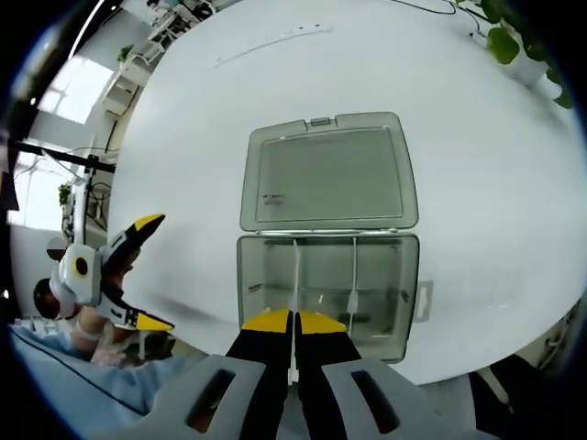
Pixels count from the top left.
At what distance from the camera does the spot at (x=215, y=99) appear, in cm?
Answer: About 28.1 cm.
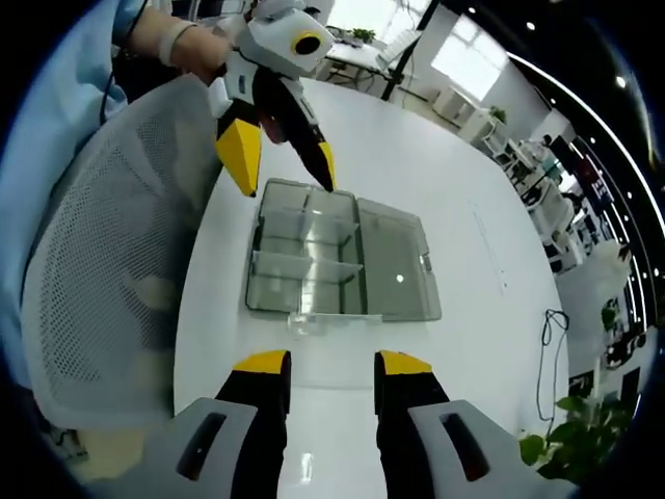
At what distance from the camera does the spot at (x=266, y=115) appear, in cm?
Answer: About 19.4 cm.
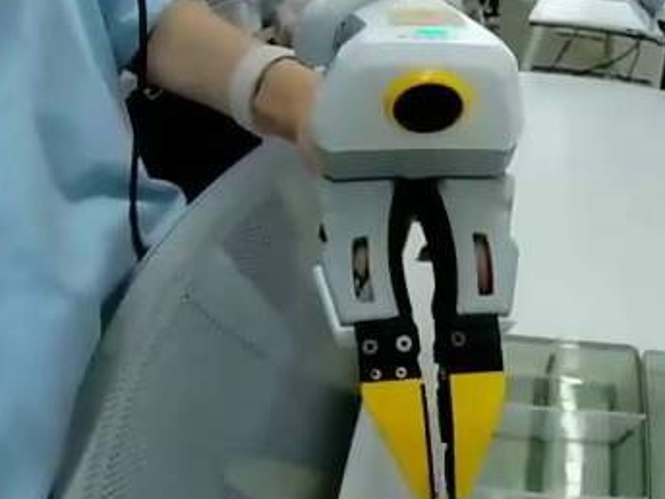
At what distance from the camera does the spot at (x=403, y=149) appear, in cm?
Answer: About 14.5 cm.
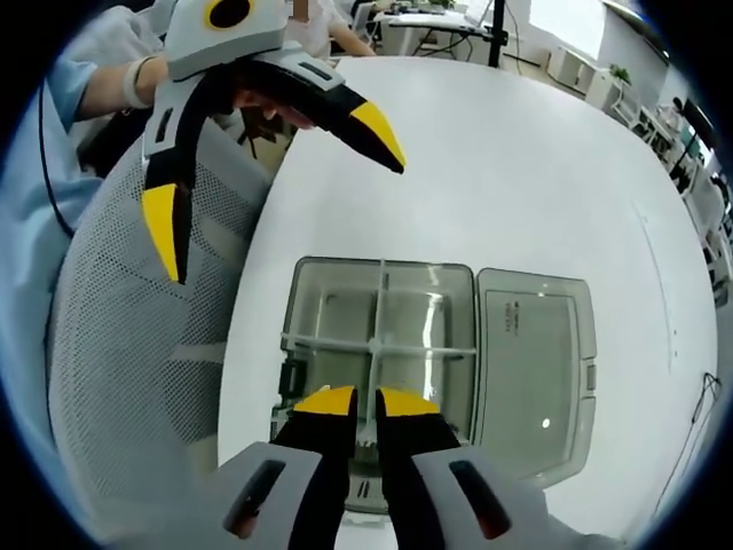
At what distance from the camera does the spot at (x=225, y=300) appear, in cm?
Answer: About 23.3 cm.
